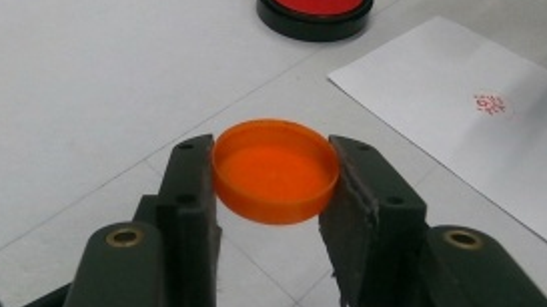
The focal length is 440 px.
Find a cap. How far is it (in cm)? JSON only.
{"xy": [275, 171], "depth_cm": 8.7}
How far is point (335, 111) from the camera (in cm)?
21.7
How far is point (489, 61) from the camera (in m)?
0.244
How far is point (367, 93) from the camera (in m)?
0.225
